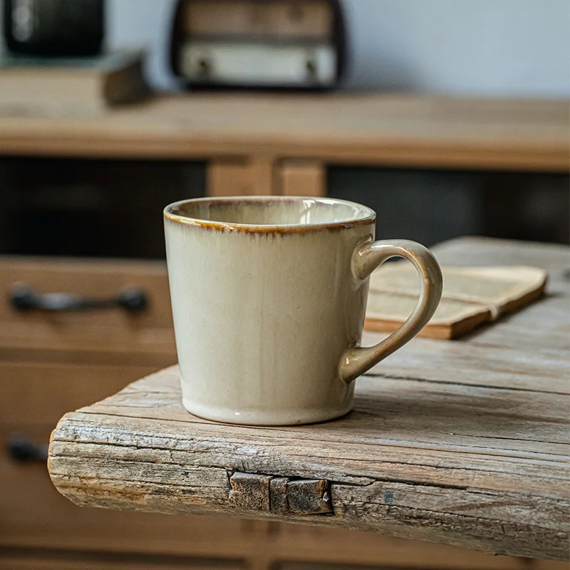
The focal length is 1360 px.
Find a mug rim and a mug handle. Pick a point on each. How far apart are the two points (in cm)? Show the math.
Mug rim: pixel (270, 227), depth ≈ 55.7 cm
Mug handle: pixel (418, 315), depth ≈ 58.3 cm
Difference across the image ≈ 7.3 cm
Depth difference = 58.3 - 55.7 = 2.6 cm
Total distance = sqrt(difference across the image^2 + depth difference^2) = sqrt(7.3^2 + 2.6^2) = 7.7 cm
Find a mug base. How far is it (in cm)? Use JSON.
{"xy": [263, 416], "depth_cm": 57.7}
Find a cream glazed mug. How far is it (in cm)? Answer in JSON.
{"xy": [279, 305], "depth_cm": 56.8}
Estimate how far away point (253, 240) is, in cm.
55.9
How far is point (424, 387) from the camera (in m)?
0.641
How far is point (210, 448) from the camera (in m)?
0.556
